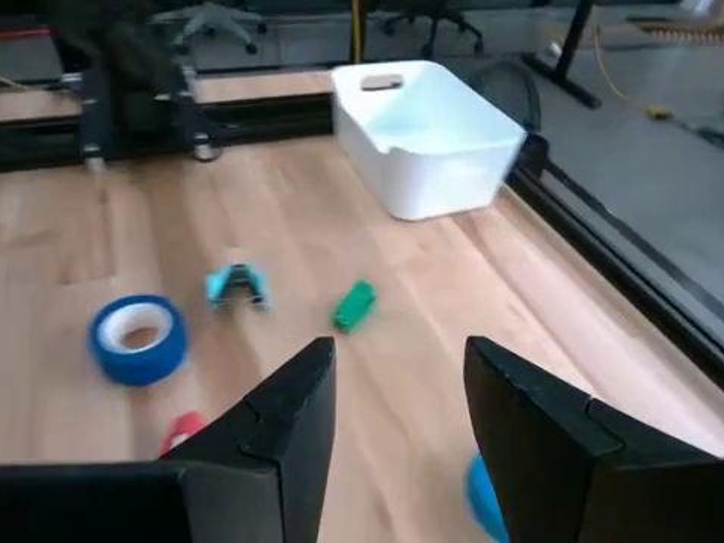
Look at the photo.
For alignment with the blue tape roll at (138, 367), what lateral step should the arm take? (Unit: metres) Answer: Maybe 0.155 m to the left.
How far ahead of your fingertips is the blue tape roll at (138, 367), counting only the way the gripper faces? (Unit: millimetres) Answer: Still 175 mm.
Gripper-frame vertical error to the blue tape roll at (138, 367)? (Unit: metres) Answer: You'd move 0.112 m down.
